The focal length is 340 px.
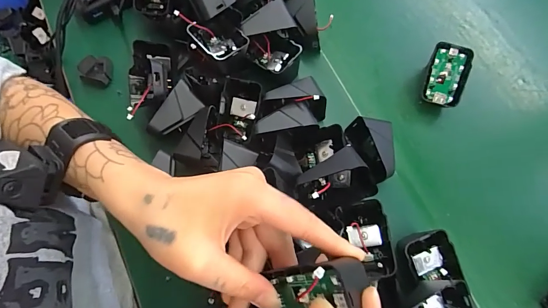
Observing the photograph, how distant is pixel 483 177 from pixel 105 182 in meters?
0.384

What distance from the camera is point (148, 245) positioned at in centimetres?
20.4

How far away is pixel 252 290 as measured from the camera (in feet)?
0.678

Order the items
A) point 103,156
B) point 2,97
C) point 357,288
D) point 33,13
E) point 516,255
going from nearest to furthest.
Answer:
1. point 357,288
2. point 103,156
3. point 2,97
4. point 516,255
5. point 33,13

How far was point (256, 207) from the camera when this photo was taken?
0.637 ft

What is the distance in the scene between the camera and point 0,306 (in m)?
0.191

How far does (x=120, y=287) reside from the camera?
0.359 meters

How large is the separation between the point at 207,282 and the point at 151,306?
23.4 cm

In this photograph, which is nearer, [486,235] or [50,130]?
[50,130]

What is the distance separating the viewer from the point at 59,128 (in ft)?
0.857

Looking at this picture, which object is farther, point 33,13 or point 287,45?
point 33,13

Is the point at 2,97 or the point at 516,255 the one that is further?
the point at 516,255

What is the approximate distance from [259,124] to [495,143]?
27.3 cm

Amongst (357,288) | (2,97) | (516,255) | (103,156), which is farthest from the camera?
(516,255)

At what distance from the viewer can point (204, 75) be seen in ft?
1.249

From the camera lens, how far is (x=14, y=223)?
0.211 meters

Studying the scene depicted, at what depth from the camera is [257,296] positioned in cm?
21.0

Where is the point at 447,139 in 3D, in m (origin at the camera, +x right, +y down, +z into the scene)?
(0.201, -0.017, 0.390)

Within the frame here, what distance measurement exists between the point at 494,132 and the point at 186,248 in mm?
370

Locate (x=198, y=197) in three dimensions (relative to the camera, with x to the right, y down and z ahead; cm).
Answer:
(-4.6, 2.6, 20.3)

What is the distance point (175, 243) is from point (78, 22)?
37.3cm

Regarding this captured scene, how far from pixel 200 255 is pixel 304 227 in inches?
2.48

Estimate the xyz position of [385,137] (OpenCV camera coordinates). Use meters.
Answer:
(0.114, -0.017, 0.344)
